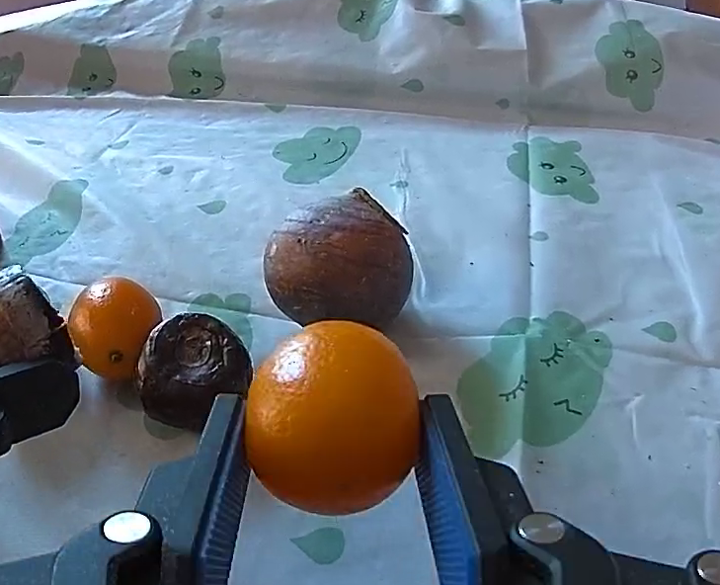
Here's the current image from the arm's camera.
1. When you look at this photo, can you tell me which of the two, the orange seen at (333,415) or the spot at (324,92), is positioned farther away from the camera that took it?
The spot at (324,92)
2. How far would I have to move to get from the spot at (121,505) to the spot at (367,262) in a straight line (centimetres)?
10.5 cm
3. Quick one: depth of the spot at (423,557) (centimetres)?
14.8 cm
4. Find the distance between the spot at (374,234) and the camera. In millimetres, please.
190 mm
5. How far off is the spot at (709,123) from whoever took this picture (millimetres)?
316 mm
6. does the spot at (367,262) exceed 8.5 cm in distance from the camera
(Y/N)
Y
